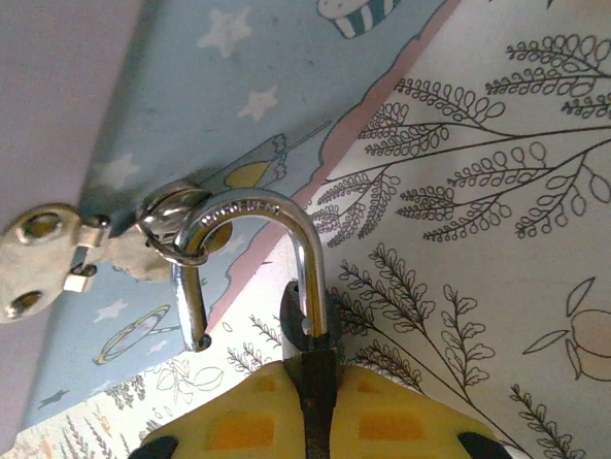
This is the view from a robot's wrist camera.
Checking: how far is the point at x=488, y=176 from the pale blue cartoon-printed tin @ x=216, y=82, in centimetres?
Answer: 5.3 cm
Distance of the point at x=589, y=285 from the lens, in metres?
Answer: 0.069 m
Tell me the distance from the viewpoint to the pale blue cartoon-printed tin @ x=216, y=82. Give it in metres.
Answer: 0.059 m
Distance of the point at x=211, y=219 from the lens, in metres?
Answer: 0.073 m
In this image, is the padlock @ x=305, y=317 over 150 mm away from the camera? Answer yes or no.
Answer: no
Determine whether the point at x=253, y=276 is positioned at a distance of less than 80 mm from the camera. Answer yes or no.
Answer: no
